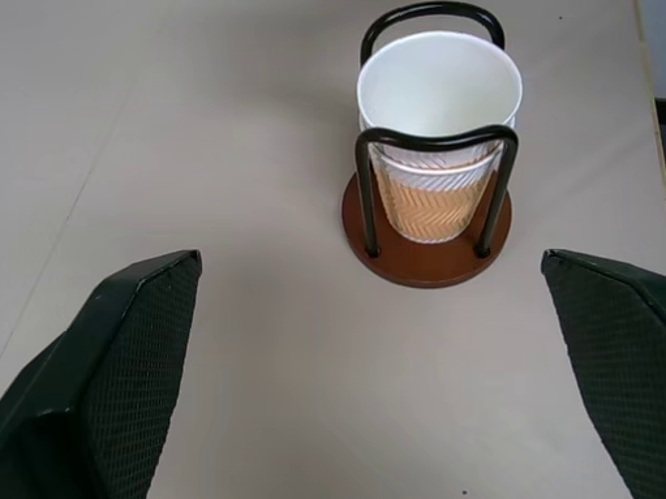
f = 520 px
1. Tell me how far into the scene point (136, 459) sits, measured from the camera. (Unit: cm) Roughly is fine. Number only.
7
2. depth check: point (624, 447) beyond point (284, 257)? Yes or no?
No.
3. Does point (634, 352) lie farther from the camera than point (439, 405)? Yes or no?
No.
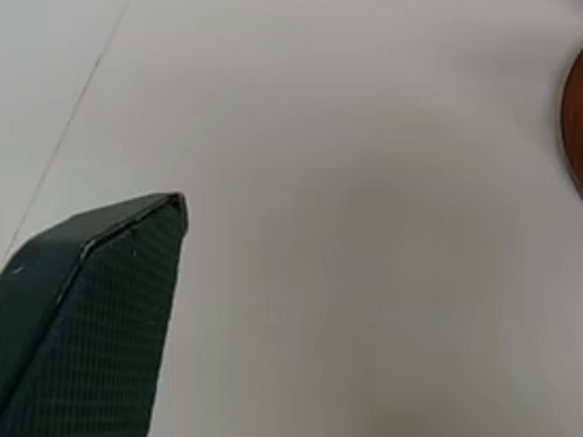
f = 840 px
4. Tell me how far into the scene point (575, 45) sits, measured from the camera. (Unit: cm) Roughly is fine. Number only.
29
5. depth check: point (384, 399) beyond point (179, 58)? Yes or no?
No.
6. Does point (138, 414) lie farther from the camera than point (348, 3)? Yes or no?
No.
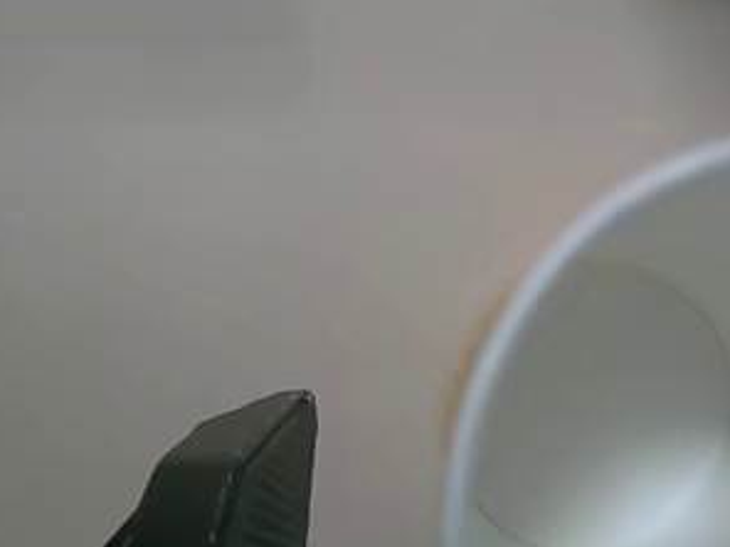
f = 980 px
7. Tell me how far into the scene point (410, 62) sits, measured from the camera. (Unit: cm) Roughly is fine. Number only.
18
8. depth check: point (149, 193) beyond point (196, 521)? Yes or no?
Yes.
